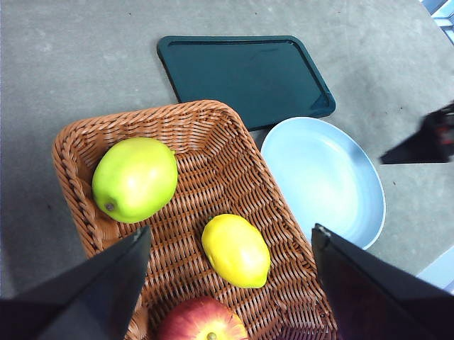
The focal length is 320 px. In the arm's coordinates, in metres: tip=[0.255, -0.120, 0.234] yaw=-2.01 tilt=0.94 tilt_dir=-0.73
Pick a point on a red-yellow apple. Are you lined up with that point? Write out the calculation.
Red-yellow apple: at (202, 318)
Going straight down, the gripper lands at: (148, 314)
Offset right in the picture: about 0.038 m
Offset up in the picture: about -0.006 m
Picture right, in the arm's axes = (cos(yaw), sin(yaw)) = (cos(-2.01), sin(-2.01)) = (-0.425, -0.905)
Picture up, in the arm's axes = (-sin(yaw), cos(yaw)) = (0.905, -0.425)
Move = offset right * picture right + offset up * picture up = 0.038 * (-0.425, -0.905) + (-0.006) * (0.905, -0.425) = (-0.022, -0.032) m
Target = tip + move = (0.255, -0.120) + (-0.022, -0.032) = (0.233, -0.152) m
Distance to move = sqrt((-0.022)^2 + (-0.032)^2) = 0.039 m
Lined up (within 0.02 m)? 0.039 >= 0.02, so no
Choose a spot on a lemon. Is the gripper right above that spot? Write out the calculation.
Lemon: at (235, 248)
Going straight down, the gripper lands at: (148, 314)
Offset right in the picture: about 0.065 m
Offset up in the picture: about 0.053 m
Picture right, in the arm's axes = (cos(yaw), sin(yaw)) = (cos(-2.01), sin(-2.01)) = (-0.425, -0.905)
Picture up, in the arm's axes = (-sin(yaw), cos(yaw)) = (0.905, -0.425)
Move = offset right * picture right + offset up * picture up = 0.065 * (-0.425, -0.905) + 0.053 * (0.905, -0.425) = (0.020, -0.081) m
Target = tip + move = (0.255, -0.120) + (0.020, -0.081) = (0.275, -0.201) m
Distance to move = sqrt(0.020^2 + (-0.081)^2) = 0.083 m
Lined up (within 0.02 m)? 0.083 >= 0.02, so no
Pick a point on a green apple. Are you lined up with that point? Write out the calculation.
Green apple: at (136, 173)
Going straight down, the gripper lands at: (148, 314)
Offset right in the picture: about -0.035 m
Offset up in the picture: about 0.102 m
Picture right, in the arm's axes = (cos(yaw), sin(yaw)) = (cos(-2.01), sin(-2.01)) = (-0.425, -0.905)
Picture up, in the arm's axes = (-sin(yaw), cos(yaw)) = (0.905, -0.425)
Move = offset right * picture right + offset up * picture up = -0.035 * (-0.425, -0.905) + 0.102 * (0.905, -0.425) = (0.107, -0.012) m
Target = tip + move = (0.255, -0.120) + (0.107, -0.012) = (0.362, -0.132) m
Distance to move = sqrt(0.107^2 + (-0.012)^2) = 0.108 m
Lined up (within 0.02 m)? 0.108 >= 0.02, so no
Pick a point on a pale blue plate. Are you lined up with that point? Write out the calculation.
Pale blue plate: at (327, 178)
Going straight down, the gripper lands at: (148, 314)
Offset right in the picture: about 0.235 m
Offset up in the picture: about 0.191 m
Picture right, in the arm's axes = (cos(yaw), sin(yaw)) = (cos(-2.01), sin(-2.01)) = (-0.425, -0.905)
Picture up, in the arm's axes = (-sin(yaw), cos(yaw)) = (0.905, -0.425)
Move = offset right * picture right + offset up * picture up = 0.235 * (-0.425, -0.905) + 0.191 * (0.905, -0.425) = (0.073, -0.294) m
Target = tip + move = (0.255, -0.120) + (0.073, -0.294) = (0.328, -0.414) m
Distance to move = sqrt(0.073^2 + (-0.294)^2) = 0.303 m
Lined up (within 0.02 m)? 0.303 >= 0.02, so no
